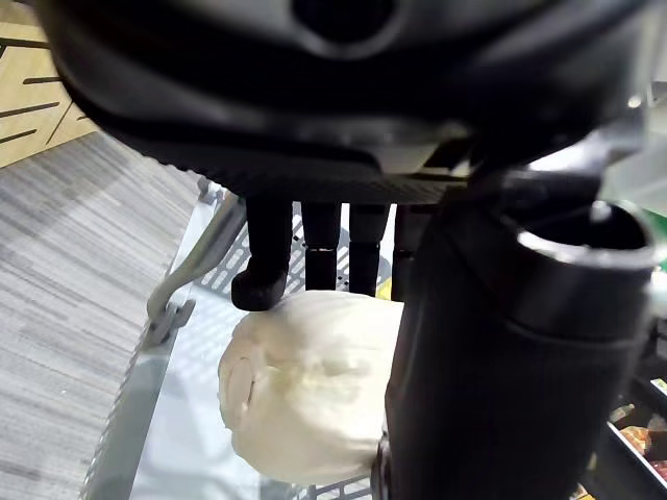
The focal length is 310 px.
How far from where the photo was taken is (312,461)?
0.312 ft

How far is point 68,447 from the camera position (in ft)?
2.091

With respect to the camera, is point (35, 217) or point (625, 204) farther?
point (35, 217)

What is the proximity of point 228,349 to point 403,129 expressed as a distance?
105 millimetres

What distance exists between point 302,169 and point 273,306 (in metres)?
0.074

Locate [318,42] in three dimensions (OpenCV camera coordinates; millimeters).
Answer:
(-3, -29, 40)

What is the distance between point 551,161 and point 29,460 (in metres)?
0.906

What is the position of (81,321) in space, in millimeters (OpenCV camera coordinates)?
(-677, 134, 805)

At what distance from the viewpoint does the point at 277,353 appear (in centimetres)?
10.4

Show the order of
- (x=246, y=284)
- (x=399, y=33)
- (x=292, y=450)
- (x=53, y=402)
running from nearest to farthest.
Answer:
(x=399, y=33) → (x=292, y=450) → (x=246, y=284) → (x=53, y=402)

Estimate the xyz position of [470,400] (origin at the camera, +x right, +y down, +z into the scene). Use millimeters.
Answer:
(19, 21, 49)

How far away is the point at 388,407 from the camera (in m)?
0.076

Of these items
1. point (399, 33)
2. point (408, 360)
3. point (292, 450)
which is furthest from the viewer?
point (292, 450)

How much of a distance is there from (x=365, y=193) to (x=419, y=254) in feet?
0.084

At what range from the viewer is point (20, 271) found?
0.755 meters

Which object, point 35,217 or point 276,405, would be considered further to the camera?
point 35,217

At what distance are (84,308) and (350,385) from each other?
101.3 centimetres

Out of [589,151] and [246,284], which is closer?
[589,151]

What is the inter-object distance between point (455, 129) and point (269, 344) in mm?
88

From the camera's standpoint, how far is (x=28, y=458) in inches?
22.73

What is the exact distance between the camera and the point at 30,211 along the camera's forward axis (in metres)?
0.874

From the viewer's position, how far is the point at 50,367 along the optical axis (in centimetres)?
69.2

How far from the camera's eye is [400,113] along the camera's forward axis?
4.6 cm
